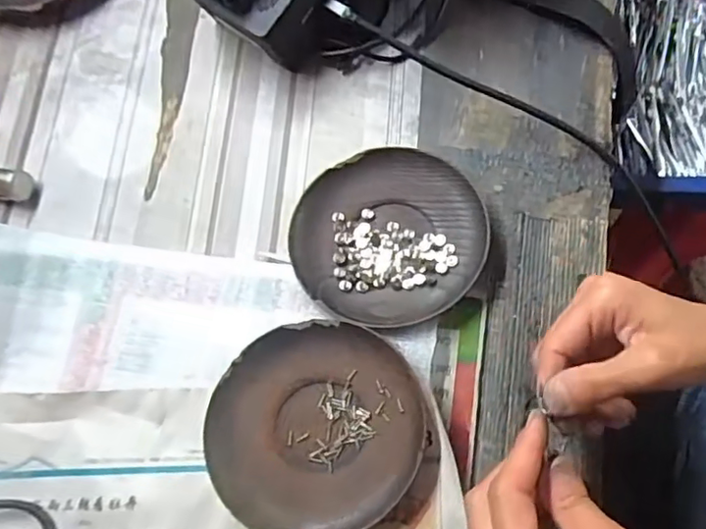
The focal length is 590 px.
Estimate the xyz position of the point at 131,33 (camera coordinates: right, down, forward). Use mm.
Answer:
(-146, -158, 464)

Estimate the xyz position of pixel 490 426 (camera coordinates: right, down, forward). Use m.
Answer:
(0.081, 0.094, 0.326)

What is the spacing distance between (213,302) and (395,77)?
0.632ft

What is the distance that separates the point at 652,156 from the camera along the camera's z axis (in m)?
0.48

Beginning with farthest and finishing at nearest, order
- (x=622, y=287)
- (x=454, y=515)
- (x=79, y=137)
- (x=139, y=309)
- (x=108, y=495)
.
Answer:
(x=79, y=137) → (x=139, y=309) → (x=108, y=495) → (x=454, y=515) → (x=622, y=287)

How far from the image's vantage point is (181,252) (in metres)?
0.39

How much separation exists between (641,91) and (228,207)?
37.1cm

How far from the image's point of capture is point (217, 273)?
0.38 metres

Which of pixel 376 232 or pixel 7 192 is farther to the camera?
pixel 7 192

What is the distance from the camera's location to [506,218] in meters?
0.37

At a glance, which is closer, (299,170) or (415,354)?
(415,354)

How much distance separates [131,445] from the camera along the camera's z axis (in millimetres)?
352

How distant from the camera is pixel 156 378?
37.1 cm

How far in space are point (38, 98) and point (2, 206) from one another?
8.1 centimetres

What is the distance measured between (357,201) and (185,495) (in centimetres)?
19.5

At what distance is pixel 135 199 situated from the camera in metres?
0.42

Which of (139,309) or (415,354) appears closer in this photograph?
(415,354)

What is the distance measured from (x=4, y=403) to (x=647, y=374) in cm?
33.9

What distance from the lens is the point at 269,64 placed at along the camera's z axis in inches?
17.06

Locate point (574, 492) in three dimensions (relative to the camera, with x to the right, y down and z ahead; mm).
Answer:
(101, 104, 246)

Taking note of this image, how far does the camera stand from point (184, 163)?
419mm

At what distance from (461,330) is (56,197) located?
27.4 centimetres

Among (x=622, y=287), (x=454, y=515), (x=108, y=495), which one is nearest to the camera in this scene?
(x=622, y=287)
